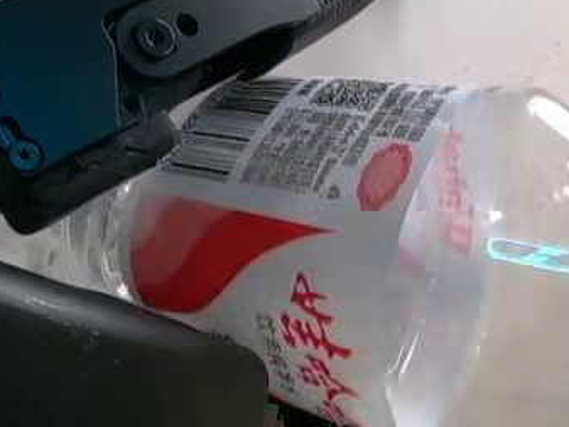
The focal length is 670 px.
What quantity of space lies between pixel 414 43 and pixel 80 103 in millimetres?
323

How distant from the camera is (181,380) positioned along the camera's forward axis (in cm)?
7.4

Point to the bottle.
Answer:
(343, 235)

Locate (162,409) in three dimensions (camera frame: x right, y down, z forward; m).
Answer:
(-0.013, 0.021, 0.072)

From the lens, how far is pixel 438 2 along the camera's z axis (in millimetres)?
391

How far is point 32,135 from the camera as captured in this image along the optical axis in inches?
2.88

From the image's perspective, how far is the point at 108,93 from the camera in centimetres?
7.8

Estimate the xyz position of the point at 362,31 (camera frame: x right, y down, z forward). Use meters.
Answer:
(0.036, -0.087, 0.316)

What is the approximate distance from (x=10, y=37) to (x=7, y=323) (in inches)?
1.33

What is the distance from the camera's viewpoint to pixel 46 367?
0.061 m

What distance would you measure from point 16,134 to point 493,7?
47.9 centimetres

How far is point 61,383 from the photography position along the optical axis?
62 mm

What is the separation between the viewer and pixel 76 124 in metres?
0.076

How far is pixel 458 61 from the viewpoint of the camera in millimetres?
443
